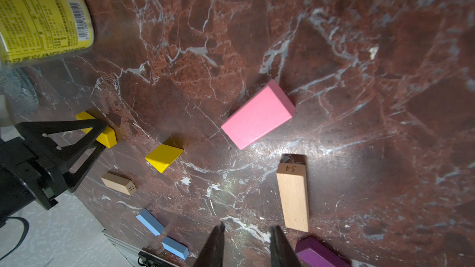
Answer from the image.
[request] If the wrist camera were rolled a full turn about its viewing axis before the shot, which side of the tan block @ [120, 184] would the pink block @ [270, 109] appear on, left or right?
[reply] right
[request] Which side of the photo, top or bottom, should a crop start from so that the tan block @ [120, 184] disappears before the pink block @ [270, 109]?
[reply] bottom
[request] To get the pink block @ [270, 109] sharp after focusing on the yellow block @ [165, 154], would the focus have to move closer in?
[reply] yes
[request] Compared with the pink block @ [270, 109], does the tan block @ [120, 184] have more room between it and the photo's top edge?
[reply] yes
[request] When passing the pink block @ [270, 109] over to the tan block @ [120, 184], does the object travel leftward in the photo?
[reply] yes
